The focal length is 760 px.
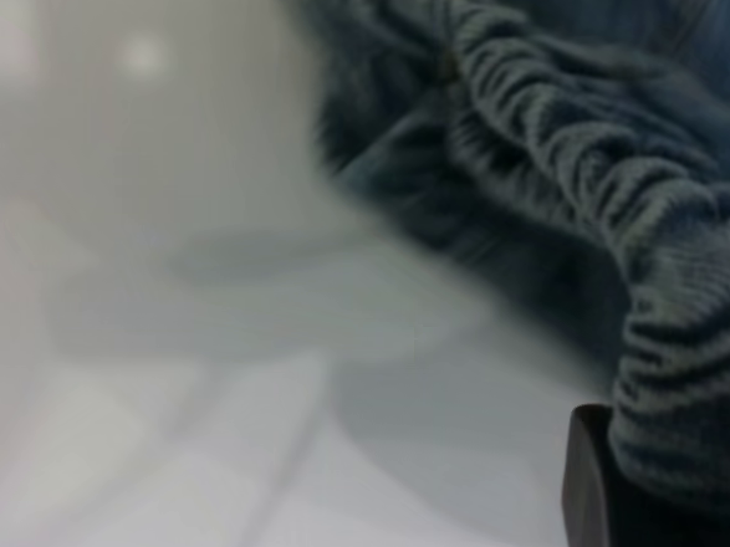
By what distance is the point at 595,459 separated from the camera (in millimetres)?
111

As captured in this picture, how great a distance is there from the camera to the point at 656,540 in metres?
0.091

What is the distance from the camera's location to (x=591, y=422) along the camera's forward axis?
0.400ft

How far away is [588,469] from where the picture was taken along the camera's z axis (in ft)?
0.371

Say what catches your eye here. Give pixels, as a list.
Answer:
- ruffled waistband (677, 381)
